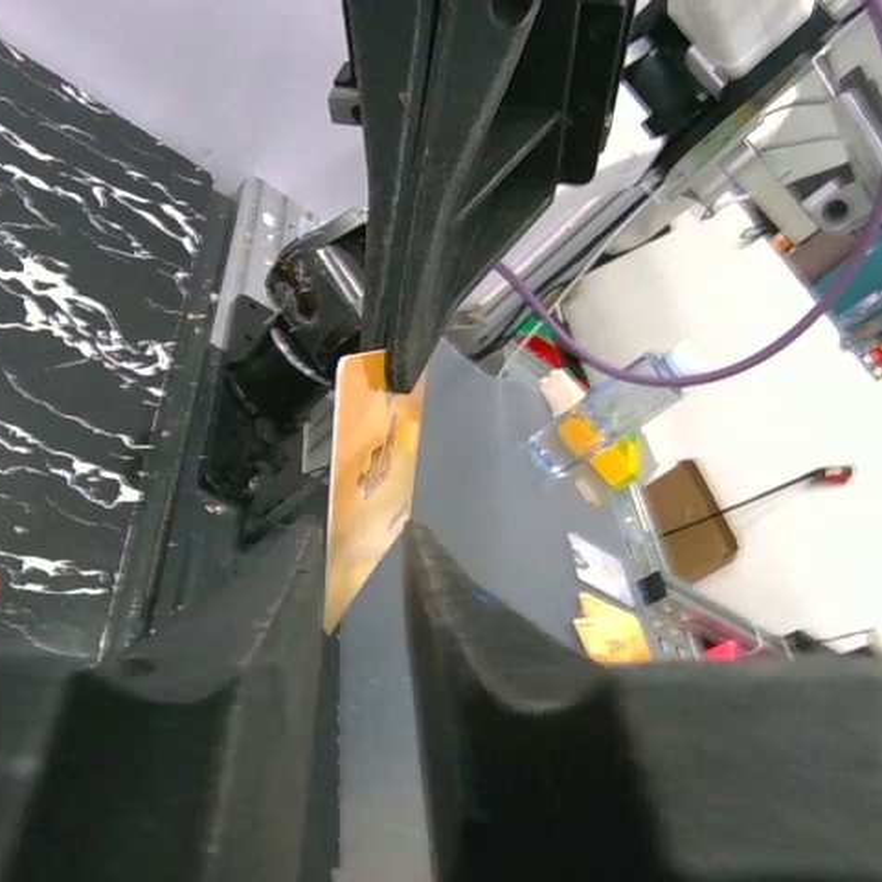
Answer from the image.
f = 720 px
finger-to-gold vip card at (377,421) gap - 2.5 centimeters
